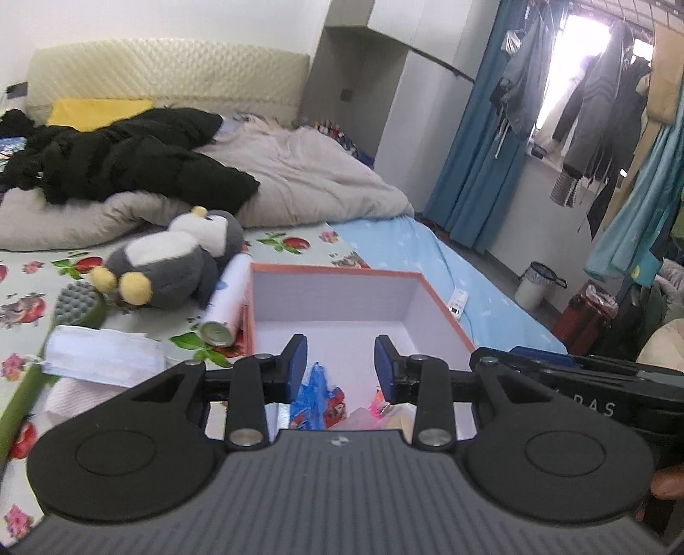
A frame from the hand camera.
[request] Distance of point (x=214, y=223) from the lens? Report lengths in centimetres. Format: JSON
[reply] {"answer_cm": 57.6}
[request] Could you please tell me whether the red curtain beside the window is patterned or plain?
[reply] The curtain is blue, and plain.
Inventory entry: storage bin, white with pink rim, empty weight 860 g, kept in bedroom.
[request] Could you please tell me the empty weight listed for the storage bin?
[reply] 860 g
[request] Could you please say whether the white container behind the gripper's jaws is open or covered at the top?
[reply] It is open.
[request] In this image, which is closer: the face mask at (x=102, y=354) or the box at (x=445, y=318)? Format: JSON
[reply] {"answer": "face mask"}
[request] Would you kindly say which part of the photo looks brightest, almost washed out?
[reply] The window at the upper right.
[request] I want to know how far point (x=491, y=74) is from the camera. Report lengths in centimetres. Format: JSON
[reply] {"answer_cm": 192.3}
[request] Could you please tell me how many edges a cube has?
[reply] A cube has twelve edges.
